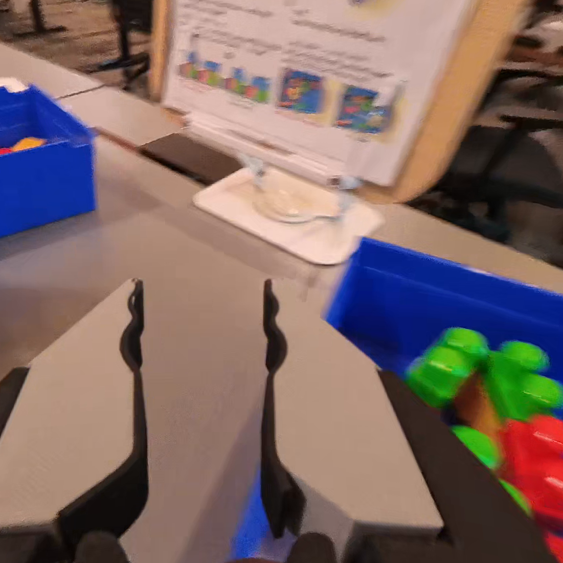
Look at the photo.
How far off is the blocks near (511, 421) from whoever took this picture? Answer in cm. 32.0
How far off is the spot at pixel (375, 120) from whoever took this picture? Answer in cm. 40.8
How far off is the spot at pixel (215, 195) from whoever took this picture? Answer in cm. 60.4
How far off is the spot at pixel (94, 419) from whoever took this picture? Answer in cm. 7.2
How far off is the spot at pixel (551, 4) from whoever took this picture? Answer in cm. 270.6
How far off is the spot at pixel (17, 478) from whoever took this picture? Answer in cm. 5.8
